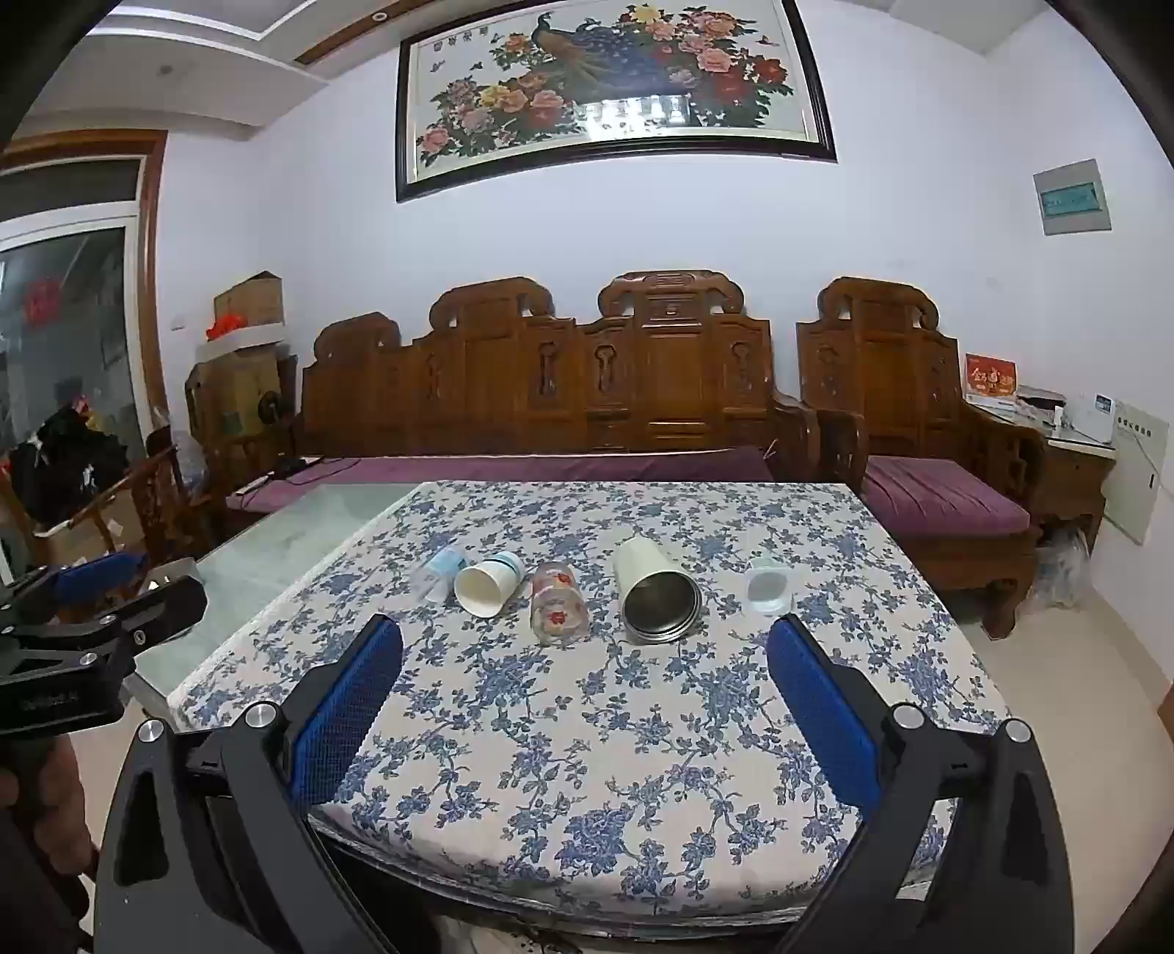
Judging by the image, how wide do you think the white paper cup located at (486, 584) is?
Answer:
6.2 centimeters.
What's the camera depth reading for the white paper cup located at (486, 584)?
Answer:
54.3 centimeters.
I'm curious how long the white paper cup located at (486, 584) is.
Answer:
9.4 centimeters.
